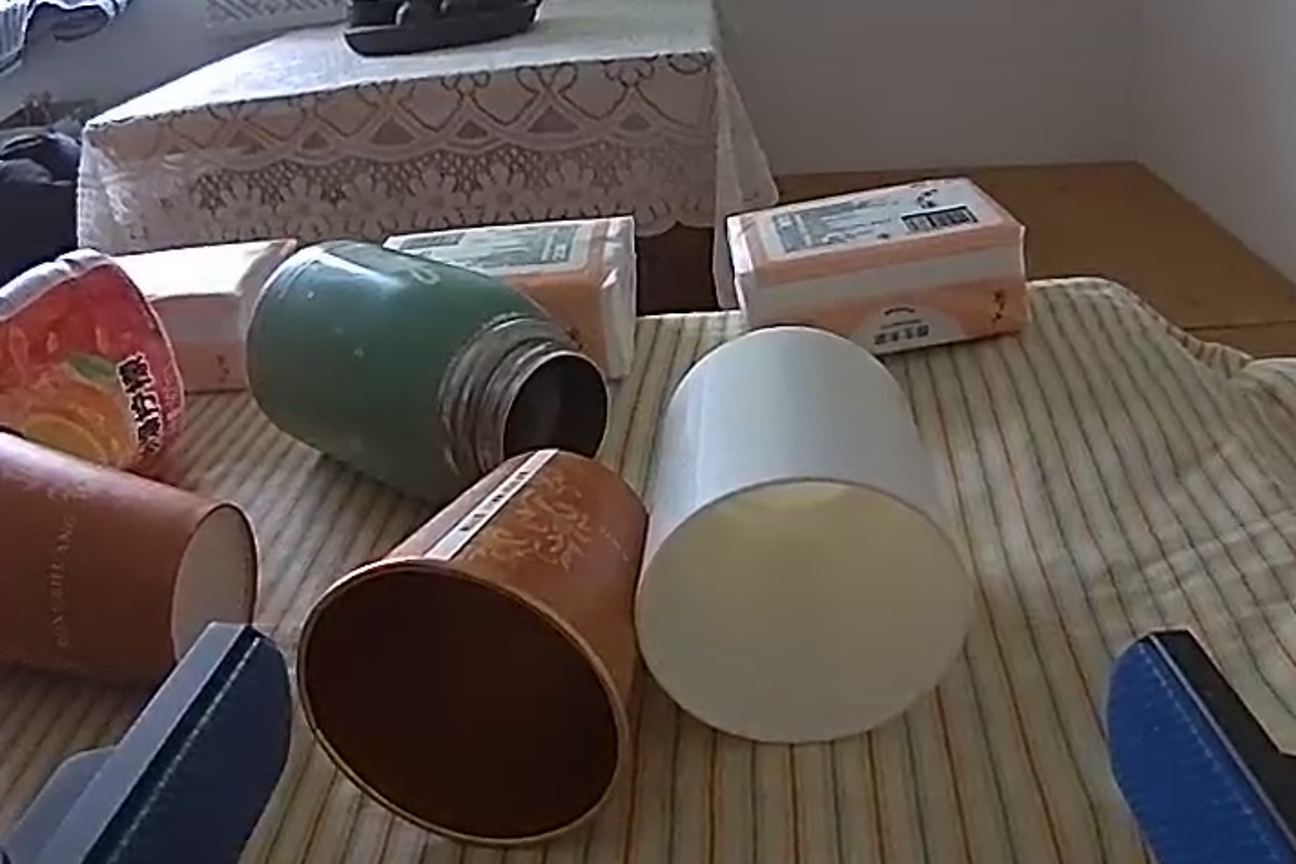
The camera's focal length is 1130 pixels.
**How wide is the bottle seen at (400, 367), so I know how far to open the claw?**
7.3 cm

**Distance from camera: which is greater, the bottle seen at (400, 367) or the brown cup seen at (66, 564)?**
the bottle

